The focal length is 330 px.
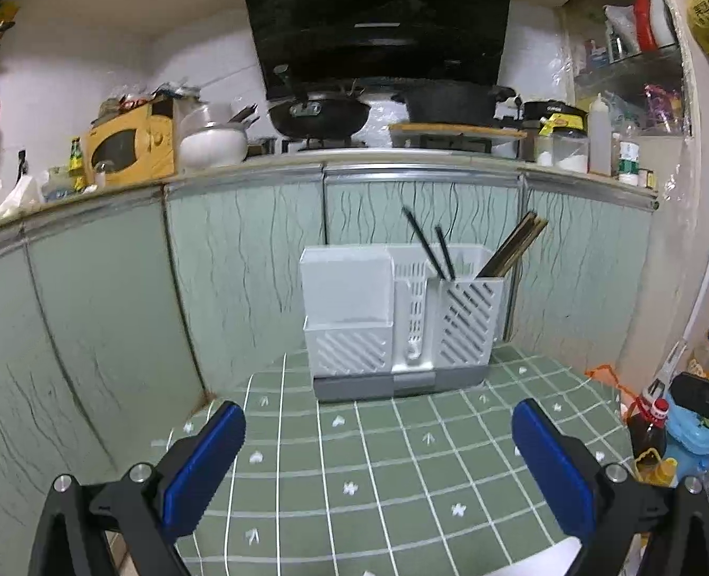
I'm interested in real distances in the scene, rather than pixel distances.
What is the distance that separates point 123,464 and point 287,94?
4.404ft

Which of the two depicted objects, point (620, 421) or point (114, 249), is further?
point (114, 249)

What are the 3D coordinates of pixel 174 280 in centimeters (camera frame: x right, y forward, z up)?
(-51.8, 83.1, 3.2)

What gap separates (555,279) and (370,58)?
975 millimetres

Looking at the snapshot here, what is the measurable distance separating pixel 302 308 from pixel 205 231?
329mm

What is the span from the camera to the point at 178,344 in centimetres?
84.9

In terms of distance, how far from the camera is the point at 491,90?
76.8 centimetres

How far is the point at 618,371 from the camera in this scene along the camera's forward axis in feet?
2.45

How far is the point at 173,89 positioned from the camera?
824mm

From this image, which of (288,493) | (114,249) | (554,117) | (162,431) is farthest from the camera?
(554,117)

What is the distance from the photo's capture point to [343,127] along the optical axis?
2.980 ft

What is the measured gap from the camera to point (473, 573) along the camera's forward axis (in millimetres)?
175

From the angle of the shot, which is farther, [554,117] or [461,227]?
[554,117]

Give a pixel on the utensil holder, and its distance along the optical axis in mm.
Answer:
(401, 318), 377 mm

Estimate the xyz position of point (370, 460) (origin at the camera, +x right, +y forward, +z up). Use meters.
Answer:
(0.015, 0.308, -0.181)

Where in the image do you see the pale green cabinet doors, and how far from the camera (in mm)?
[251, 262], 786 mm

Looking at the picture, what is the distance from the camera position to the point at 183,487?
0.209 ft

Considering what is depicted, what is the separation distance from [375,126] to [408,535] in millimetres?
1280

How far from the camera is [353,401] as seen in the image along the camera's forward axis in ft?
1.32
